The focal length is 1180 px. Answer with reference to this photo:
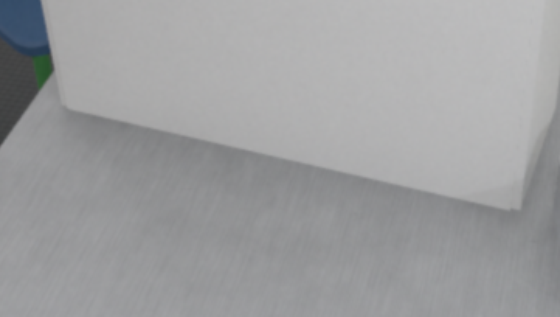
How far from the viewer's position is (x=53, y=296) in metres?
1.065

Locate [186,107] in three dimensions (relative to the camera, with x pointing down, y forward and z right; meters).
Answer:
(-0.052, 1.201, -0.095)

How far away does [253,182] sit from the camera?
3.833 feet

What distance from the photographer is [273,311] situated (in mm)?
1039

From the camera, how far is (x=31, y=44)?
1.984 meters

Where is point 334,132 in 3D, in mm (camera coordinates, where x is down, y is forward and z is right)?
(-25, 1145, 53)

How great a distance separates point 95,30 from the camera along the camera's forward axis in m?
1.181

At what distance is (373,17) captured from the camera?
3.414 feet

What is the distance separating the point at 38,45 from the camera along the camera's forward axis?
1984mm

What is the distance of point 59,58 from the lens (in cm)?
122.6

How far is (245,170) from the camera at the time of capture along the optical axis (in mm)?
1183
